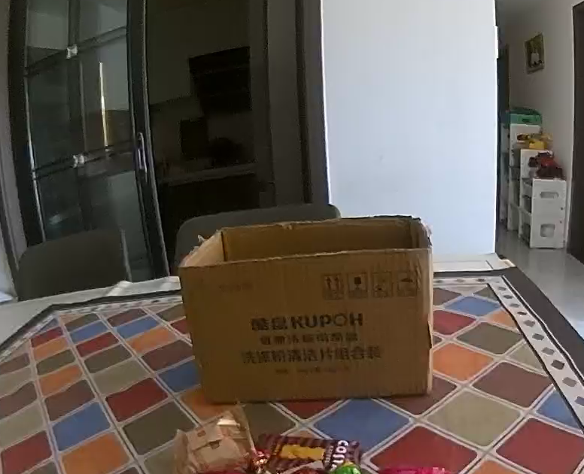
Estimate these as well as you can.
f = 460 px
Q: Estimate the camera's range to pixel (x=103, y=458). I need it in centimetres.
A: 39.1
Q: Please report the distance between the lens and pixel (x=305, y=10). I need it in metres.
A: 1.527
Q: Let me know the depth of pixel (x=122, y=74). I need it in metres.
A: 1.816
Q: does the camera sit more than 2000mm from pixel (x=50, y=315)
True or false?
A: False
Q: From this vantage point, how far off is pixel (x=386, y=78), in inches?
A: 60.4
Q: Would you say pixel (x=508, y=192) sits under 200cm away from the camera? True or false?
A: False
